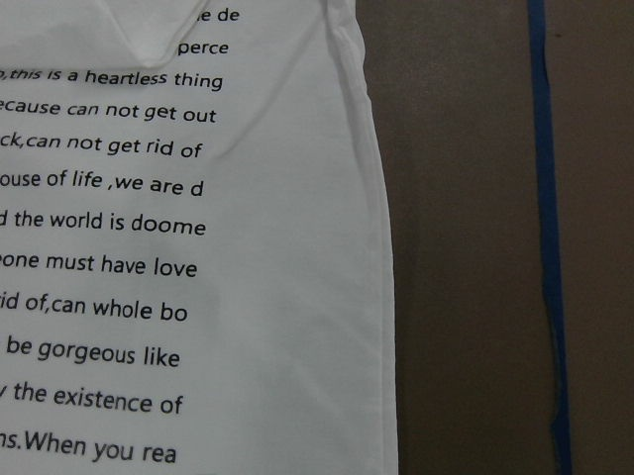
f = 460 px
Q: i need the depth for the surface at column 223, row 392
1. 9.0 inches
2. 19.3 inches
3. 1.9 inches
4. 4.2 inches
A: 1.
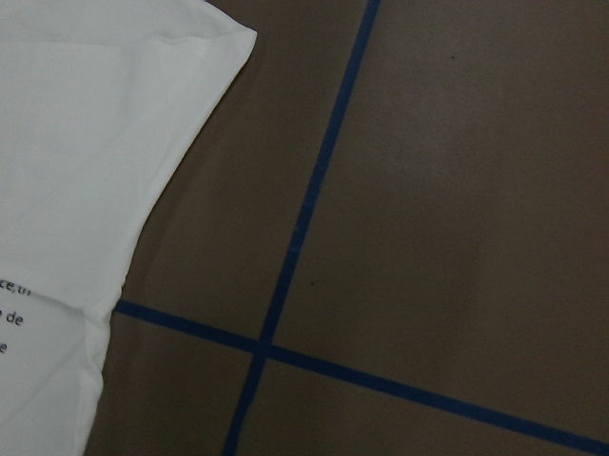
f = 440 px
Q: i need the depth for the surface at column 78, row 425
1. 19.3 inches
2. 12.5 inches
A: 2.
